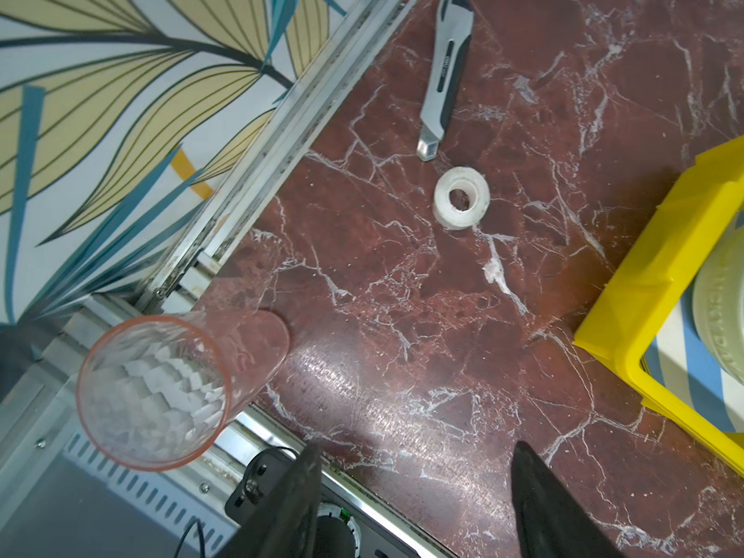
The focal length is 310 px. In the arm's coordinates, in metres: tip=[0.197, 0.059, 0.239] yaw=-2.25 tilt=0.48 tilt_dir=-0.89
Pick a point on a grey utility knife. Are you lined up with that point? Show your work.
Grey utility knife: at (446, 72)
Where the gripper would land: (389, 330)
Gap right in the image ≈ 0.056 m
Gap up in the image ≈ 0.241 m
Image right, in the arm's axes = (cos(yaw), sin(yaw)) = (cos(-2.25), sin(-2.25)) = (-0.628, -0.778)
Image up, in the arm's axes = (-sin(yaw), cos(yaw)) = (0.778, -0.628)
Move = gap right × image right + gap up × image up = 0.056 × (-0.628, -0.778) + 0.241 × (0.778, -0.628) = (0.152, -0.195) m
New position = tip + move = (0.197, 0.059) + (0.152, -0.195) = (0.349, -0.136) m
Distance to move = √(0.152² + (-0.195)²) = 0.247 m
Lined up (within 0.02 m)? 0.247 ≥ 0.02, so no
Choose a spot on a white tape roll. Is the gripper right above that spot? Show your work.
White tape roll: at (461, 196)
Where the gripper would land: (389, 330)
Gap right in the image ≈ 0.076 m
Gap up in the image ≈ 0.131 m
Image right, in the arm's axes = (cos(yaw), sin(yaw)) = (cos(-2.25), sin(-2.25)) = (-0.628, -0.778)
Image up, in the arm's axes = (-sin(yaw), cos(yaw)) = (0.778, -0.628)
Move = gap right × image right + gap up × image up = 0.076 × (-0.628, -0.778) + 0.131 × (0.778, -0.628) = (0.054, -0.141) m
New position = tip + move = (0.197, 0.059) + (0.054, -0.141) = (0.251, -0.082) m
Distance to move = √(0.054² + (-0.141)²) = 0.151 m
Lined up (within 0.02 m)? 0.151 ≥ 0.02, so no
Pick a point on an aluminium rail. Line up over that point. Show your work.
Aluminium rail: at (280, 140)
Where the gripper would land: (389, 330)
Gap right in the image ≈ -0.121 m
Gap up in the image ≈ 0.198 m
Image right, in the arm's axes = (cos(yaw), sin(yaw)) = (cos(-2.25), sin(-2.25)) = (-0.628, -0.778)
Image up, in the arm's axes = (-sin(yaw), cos(yaw)) = (0.778, -0.628)
Move = gap right × image right + gap up × image up = -0.121 × (-0.628, -0.778) + 0.198 × (0.778, -0.628) = (0.230, -0.030) m
New position = tip + move = (0.197, 0.059) + (0.230, -0.030) = (0.427, 0.029) m
Distance to move = √(0.230² + (-0.030)²) = 0.232 m
Lined up before the move (within 0.02 m)? 0.232 ≥ 0.02, so no
